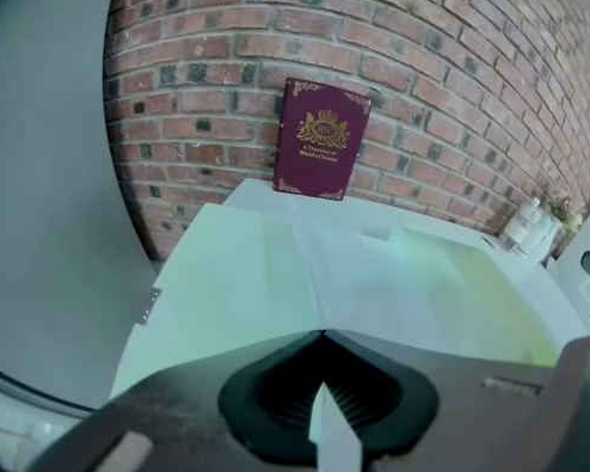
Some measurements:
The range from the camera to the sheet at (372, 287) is 218 millimeters.
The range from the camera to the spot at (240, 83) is 294 millimeters.
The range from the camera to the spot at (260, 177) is 417 millimeters.
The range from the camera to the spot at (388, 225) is 357 millimeters.
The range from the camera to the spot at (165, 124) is 344 millimeters.
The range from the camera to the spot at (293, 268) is 227 millimeters.
